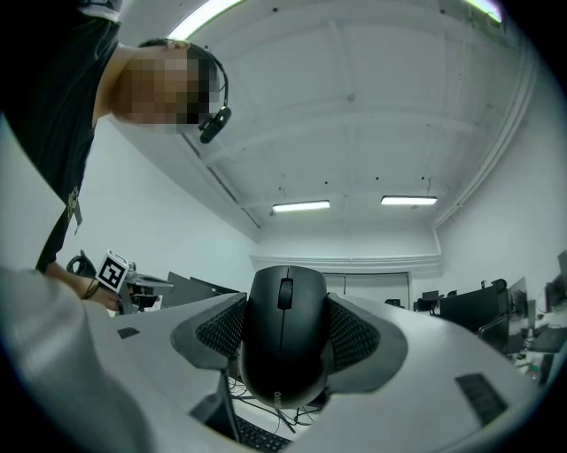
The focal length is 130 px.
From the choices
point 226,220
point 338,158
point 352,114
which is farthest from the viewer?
point 226,220

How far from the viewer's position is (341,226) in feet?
12.163

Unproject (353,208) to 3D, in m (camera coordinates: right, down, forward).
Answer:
(1.781, -0.486, 3.289)

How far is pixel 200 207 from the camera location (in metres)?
2.511

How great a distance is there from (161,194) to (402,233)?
5397mm

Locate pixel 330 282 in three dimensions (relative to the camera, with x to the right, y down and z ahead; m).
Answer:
(1.286, 1.611, 3.588)

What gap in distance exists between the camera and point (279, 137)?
1958mm

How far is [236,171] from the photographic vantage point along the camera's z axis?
290.6 cm

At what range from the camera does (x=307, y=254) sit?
372.6 cm

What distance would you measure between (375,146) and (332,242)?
2548 millimetres

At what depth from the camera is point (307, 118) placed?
5.587 ft

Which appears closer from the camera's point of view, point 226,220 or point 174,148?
point 174,148

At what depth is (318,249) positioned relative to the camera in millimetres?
3680

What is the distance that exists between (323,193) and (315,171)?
0.592 metres

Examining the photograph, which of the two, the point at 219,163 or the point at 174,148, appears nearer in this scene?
the point at 174,148

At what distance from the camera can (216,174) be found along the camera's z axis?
290.7cm

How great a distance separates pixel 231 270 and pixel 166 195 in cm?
222.4

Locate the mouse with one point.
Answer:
(283,341)
